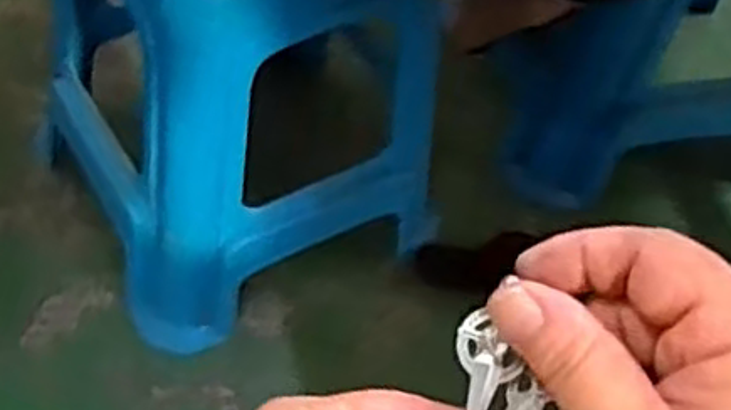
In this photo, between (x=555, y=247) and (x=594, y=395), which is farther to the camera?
(x=555, y=247)

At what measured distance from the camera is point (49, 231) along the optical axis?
122.1 cm

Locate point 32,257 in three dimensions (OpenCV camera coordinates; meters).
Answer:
(-0.407, 0.065, 1.195)

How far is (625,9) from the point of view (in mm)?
1220

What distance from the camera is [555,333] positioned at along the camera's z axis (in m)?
0.268

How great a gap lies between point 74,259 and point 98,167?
6.51 inches

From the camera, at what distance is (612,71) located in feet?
4.086

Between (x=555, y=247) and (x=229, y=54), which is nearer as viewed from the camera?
(x=555, y=247)

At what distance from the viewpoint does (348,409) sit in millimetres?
282

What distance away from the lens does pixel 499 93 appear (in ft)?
4.497

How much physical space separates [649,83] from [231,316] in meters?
0.555

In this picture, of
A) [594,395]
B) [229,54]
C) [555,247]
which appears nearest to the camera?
[594,395]

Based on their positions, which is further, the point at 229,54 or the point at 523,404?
the point at 229,54

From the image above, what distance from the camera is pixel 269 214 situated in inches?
42.18

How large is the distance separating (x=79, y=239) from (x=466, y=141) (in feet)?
1.799

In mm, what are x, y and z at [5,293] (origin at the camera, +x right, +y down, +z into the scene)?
(-431, 107, 1168)

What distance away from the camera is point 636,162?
136.7 cm

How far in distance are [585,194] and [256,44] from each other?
22.57 inches

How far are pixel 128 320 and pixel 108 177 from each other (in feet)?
0.652

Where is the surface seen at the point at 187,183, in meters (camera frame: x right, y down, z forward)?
(-0.174, -0.020, 0.968)

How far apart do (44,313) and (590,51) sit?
729 mm

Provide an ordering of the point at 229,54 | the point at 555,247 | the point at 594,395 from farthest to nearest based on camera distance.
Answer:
1. the point at 229,54
2. the point at 555,247
3. the point at 594,395

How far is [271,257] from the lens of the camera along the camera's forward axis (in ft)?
3.668
